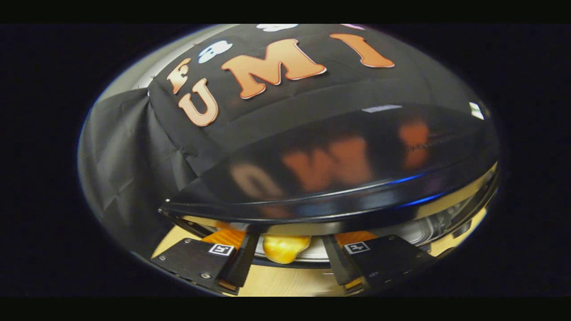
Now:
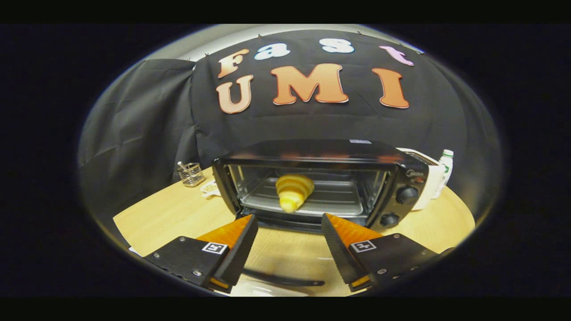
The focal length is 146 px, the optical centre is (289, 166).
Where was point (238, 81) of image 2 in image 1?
[194, 89]
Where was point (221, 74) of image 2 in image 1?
[175, 89]
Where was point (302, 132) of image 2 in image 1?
[290, 120]
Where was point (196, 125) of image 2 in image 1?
[180, 149]
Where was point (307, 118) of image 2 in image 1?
[288, 103]
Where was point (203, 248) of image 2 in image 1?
on the gripper
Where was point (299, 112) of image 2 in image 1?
[277, 98]
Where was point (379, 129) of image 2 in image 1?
[378, 90]
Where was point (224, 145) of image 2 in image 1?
[214, 161]
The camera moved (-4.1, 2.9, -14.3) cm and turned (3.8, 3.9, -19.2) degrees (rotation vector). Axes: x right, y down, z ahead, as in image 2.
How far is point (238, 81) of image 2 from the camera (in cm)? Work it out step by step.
In image 1: (194, 89)
Lens distortion: too large to triangulate
Depth by eye ≈ 71.4 cm
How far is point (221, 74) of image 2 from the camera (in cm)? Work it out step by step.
In image 1: (175, 89)
Lens distortion: too large to triangulate
Depth by eye ≈ 71.7 cm
